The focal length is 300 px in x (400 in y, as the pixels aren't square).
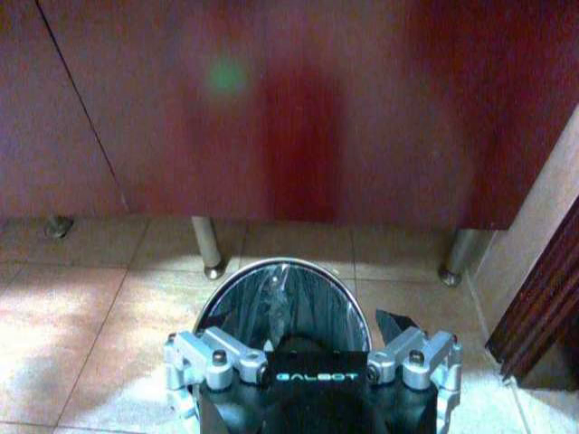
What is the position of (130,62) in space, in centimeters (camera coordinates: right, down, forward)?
(-23.7, -17.5, 42.9)

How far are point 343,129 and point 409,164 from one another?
122 mm

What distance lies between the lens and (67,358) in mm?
679

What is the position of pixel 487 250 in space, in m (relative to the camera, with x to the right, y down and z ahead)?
(0.419, 0.047, 0.631)

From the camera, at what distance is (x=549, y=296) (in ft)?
1.54

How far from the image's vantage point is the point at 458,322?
68.0cm

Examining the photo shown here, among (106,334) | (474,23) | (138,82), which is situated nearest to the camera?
(474,23)

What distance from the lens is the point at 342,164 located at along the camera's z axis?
19.52 inches

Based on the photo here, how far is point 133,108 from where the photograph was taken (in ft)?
1.54

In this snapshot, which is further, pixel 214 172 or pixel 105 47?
pixel 214 172

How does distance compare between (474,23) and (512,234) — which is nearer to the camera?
(474,23)

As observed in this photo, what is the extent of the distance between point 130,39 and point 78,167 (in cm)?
24.8

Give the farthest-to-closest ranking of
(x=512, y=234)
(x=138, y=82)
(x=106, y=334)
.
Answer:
1. (x=106, y=334)
2. (x=512, y=234)
3. (x=138, y=82)

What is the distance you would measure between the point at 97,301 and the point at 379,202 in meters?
0.72

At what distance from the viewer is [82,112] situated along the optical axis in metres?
0.48

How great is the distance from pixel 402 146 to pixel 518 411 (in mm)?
470

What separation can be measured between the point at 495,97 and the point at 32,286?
109.1cm

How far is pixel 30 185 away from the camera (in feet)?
1.91

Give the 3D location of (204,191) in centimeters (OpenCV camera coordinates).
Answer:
(-16.5, -4.4, 55.7)

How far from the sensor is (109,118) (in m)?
0.49

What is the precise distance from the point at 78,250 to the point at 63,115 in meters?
0.48

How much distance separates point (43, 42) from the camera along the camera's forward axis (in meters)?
0.43
